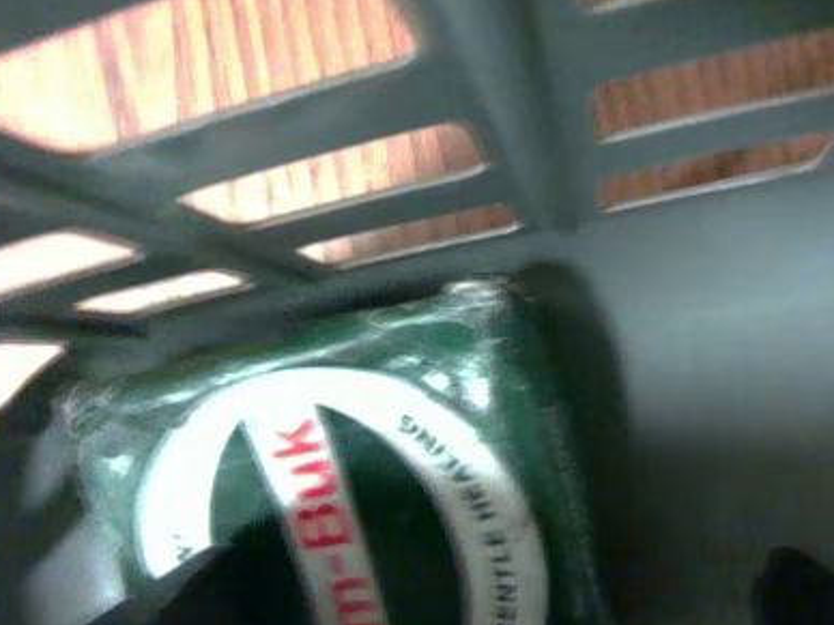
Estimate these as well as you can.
Operator: fingertips to the green packet seen at (353, 449), forward component along the approach axis only, in cm? Number only.
Robot: 0.9
Operator: Is the green packet seen at (353, 449) left or right of the robot hand?
Robot: left
Operator: How far above or below the gripper's pointing line is the green packet seen at (353, 449) in the wrist camera image, in cm? Number only. Use signs: + is up.
Robot: +1.8
